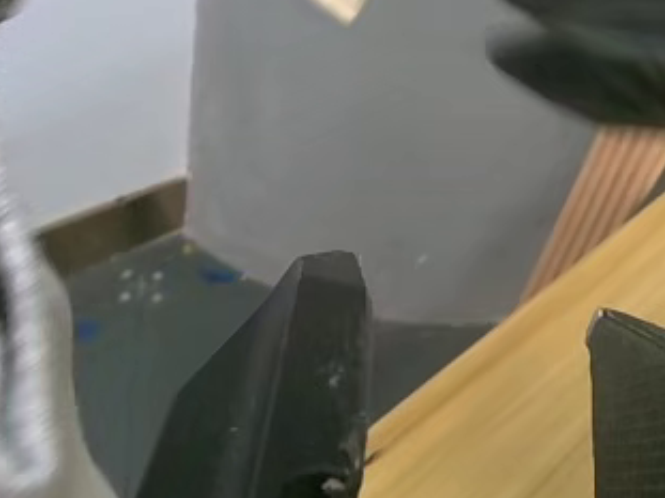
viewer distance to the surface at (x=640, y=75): 14 centimetres
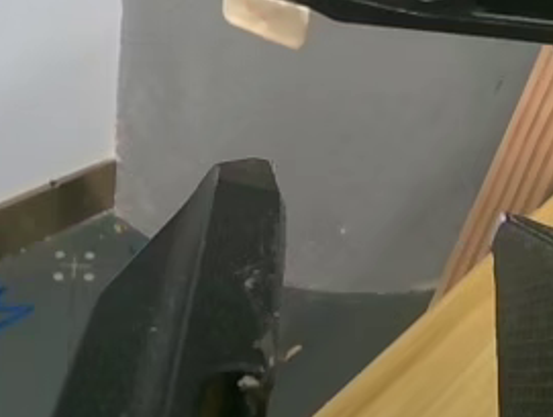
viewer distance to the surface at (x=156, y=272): 7 centimetres
